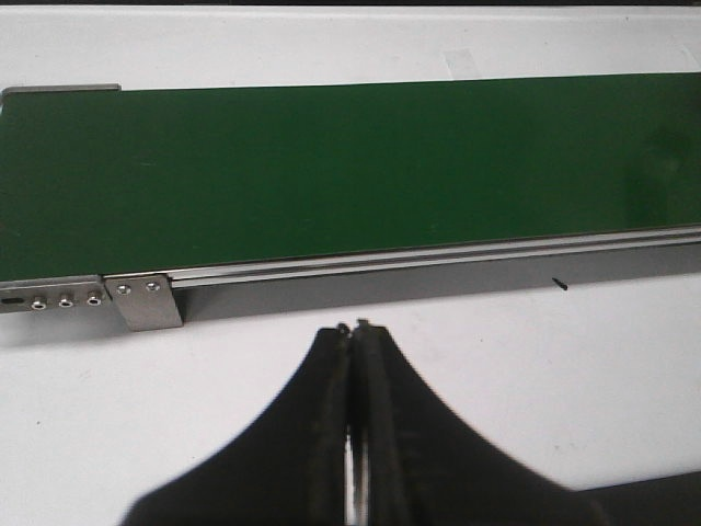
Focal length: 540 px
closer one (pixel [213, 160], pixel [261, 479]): pixel [261, 479]
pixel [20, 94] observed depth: 14.6 inches
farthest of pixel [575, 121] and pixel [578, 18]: pixel [578, 18]
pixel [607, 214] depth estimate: 14.2 inches
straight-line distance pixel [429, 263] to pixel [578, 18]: 16.6 inches
